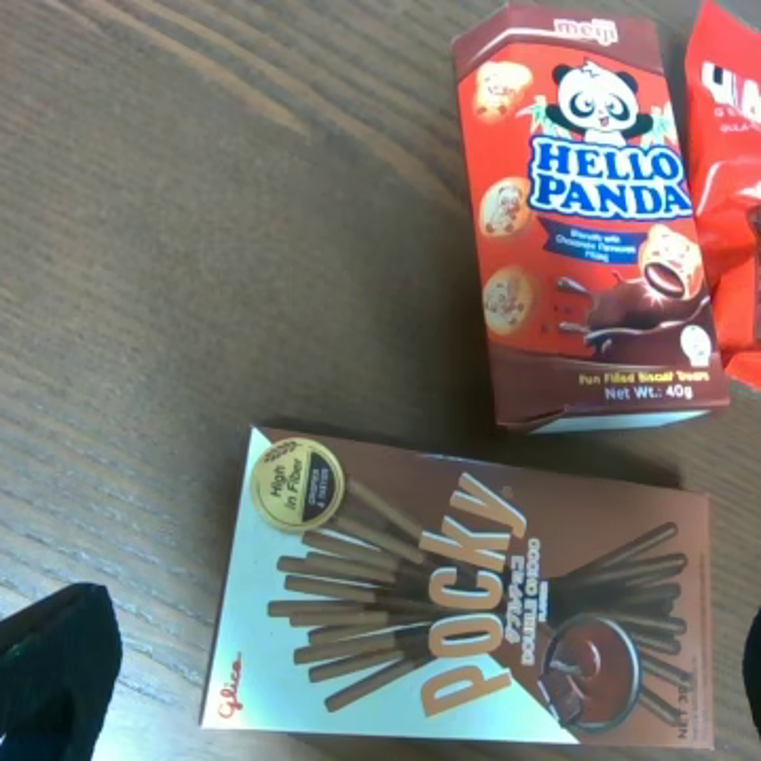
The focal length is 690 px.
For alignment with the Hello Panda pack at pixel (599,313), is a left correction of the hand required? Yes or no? no
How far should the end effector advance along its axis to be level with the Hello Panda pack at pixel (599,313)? about 12.5 centimeters
